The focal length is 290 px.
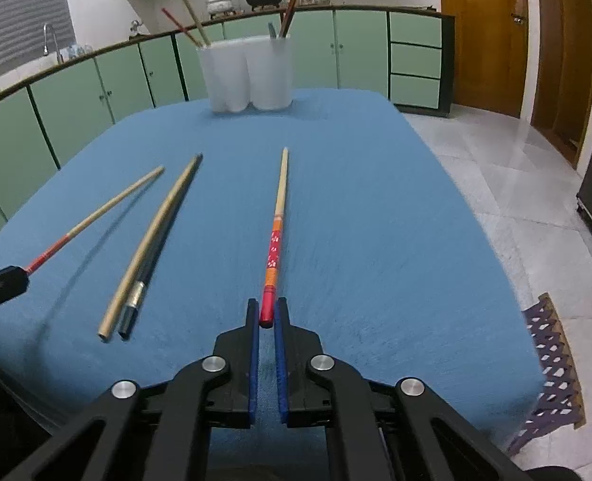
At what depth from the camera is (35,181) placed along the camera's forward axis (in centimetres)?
103.4

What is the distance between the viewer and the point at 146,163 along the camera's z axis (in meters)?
0.332

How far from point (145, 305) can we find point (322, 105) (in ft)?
1.344

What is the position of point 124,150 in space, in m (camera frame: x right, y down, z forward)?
(-0.265, -0.141, 0.384)

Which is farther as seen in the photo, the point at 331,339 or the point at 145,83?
the point at 145,83

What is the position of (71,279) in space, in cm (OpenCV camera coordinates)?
(-18.4, 3.4, 18.7)

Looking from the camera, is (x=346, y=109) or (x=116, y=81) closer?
(x=346, y=109)

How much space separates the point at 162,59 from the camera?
70.78 inches

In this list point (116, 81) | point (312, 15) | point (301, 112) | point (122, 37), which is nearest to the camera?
point (301, 112)

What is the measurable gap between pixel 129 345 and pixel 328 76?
215.7 centimetres

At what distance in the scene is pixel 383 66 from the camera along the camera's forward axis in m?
1.714

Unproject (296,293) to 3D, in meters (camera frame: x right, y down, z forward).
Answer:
(0.000, 0.032, 0.174)

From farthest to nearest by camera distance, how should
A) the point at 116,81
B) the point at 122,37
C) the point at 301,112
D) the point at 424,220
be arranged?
the point at 122,37
the point at 116,81
the point at 301,112
the point at 424,220

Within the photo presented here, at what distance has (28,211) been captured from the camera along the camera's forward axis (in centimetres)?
28.4

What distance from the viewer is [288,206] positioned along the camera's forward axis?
24.0 cm

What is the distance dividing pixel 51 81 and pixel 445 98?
2.518 m

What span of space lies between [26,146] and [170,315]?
156.4 centimetres

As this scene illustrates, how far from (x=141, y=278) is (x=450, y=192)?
0.271 meters

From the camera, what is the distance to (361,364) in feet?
0.451

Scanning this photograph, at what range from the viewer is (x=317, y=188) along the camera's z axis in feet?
0.843

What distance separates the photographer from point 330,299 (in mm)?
169

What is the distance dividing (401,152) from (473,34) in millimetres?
2599

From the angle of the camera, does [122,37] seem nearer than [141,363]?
No
